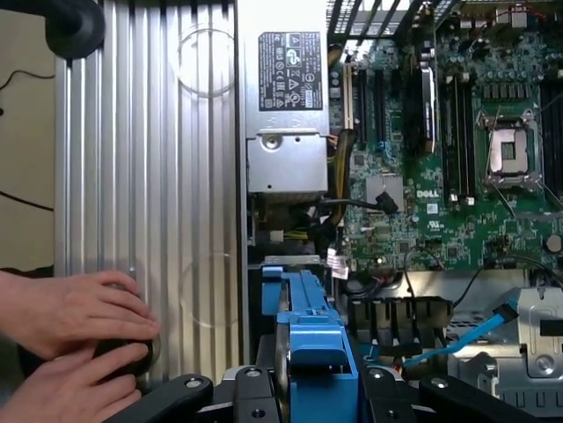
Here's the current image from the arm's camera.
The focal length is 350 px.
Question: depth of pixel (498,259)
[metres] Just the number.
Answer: 0.416

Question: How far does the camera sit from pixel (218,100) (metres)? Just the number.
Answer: 0.447

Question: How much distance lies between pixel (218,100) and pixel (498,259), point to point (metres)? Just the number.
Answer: 0.400

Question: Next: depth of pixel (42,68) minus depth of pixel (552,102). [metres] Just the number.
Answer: 0.884

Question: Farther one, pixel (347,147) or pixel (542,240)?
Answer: pixel (542,240)

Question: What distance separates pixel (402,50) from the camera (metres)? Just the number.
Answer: 0.424

